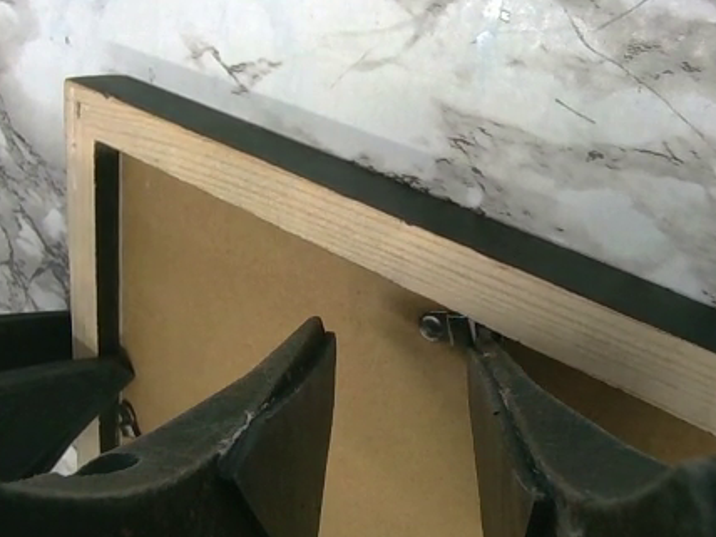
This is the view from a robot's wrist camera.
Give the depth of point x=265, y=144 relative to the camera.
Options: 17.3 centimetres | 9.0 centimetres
17.3 centimetres
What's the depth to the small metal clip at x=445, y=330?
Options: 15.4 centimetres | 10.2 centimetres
15.4 centimetres
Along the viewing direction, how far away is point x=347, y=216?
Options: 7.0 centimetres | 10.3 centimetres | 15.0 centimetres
15.0 centimetres
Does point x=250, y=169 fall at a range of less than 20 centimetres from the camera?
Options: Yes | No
Yes
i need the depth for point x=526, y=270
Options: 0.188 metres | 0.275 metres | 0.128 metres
0.128 metres
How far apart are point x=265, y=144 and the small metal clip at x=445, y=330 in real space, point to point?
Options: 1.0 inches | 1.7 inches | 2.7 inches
2.7 inches
